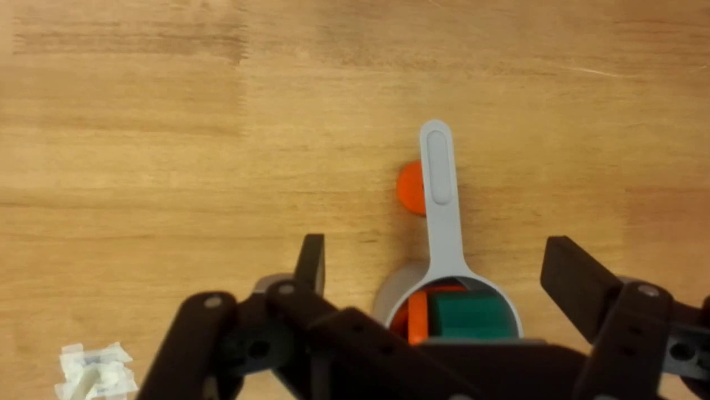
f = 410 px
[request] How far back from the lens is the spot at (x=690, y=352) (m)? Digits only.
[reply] 0.112
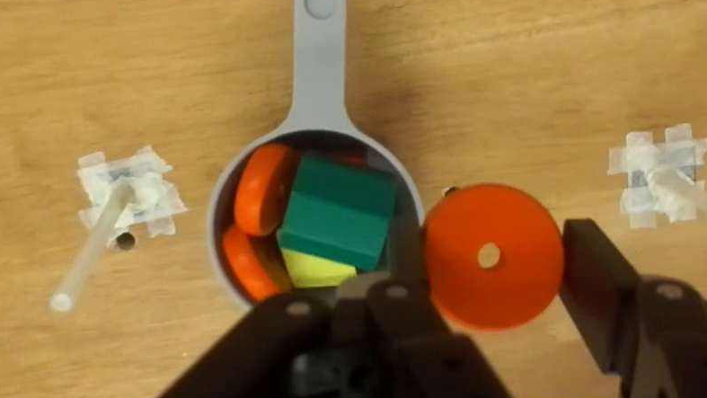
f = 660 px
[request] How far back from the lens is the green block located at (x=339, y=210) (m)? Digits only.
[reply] 0.240
